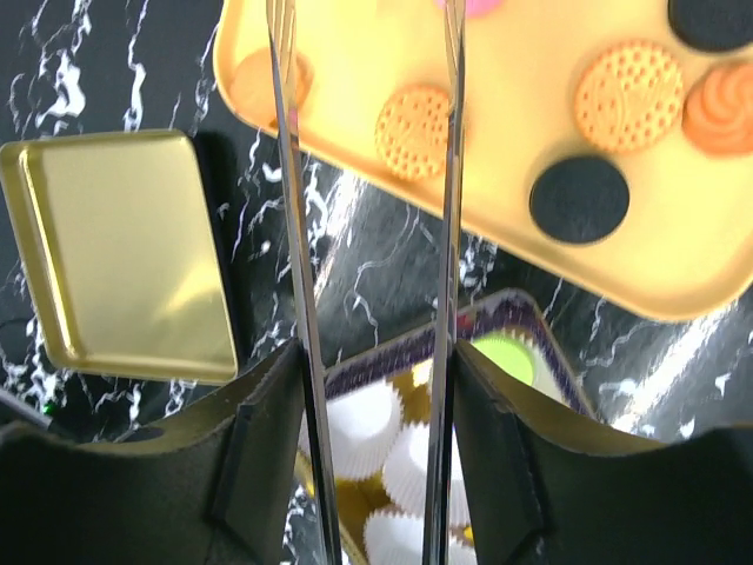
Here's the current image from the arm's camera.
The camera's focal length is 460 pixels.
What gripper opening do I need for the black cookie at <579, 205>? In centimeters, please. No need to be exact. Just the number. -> 5
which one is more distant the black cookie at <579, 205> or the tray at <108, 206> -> tray
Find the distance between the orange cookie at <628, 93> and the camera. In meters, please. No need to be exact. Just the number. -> 0.21
